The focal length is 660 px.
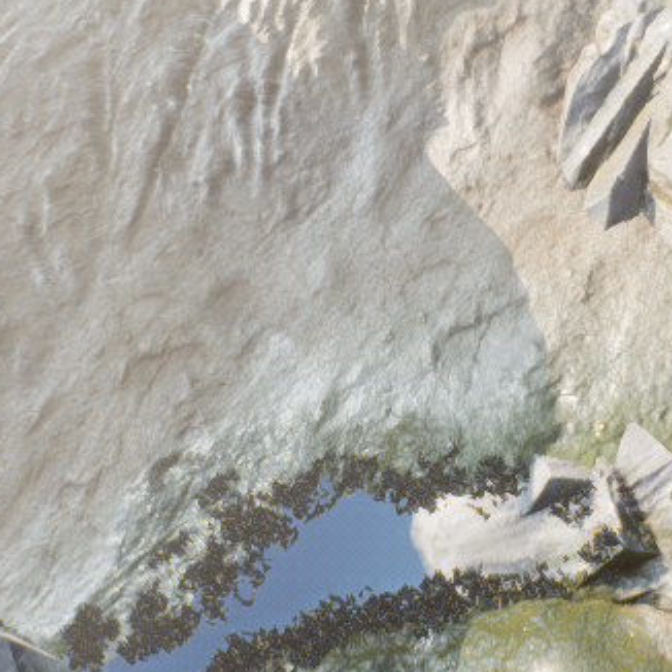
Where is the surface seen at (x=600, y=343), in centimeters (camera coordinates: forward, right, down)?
(1654, 687, 13)

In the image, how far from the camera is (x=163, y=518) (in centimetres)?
2190

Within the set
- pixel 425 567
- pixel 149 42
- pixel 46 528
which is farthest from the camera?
pixel 149 42

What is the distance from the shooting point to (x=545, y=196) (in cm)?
2064

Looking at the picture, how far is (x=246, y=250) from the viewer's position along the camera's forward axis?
2821 cm

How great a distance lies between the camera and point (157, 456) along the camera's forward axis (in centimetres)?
2372

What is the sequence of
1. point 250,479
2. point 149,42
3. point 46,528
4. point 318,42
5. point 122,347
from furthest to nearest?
point 149,42 > point 318,42 > point 122,347 > point 46,528 > point 250,479

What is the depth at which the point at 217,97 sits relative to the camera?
3323 centimetres

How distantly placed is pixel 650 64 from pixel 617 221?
532cm

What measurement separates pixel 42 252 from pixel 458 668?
2813 cm

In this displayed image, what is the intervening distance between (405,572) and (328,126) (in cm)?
1981

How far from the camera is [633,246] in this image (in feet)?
57.3

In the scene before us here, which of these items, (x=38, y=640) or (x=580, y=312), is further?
(x=38, y=640)

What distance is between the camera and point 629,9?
68.3 ft

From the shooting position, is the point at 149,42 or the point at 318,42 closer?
the point at 318,42

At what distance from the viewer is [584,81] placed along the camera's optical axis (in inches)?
824

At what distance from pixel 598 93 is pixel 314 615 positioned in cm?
1738

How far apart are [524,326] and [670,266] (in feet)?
14.1

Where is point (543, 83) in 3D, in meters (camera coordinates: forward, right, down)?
(22.94, 7.84, -9.55)

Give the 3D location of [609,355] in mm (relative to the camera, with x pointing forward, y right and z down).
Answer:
(16144, 6903, 439)

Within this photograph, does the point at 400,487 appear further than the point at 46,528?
No

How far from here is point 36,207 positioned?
117ft

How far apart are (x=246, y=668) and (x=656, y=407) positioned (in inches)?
415
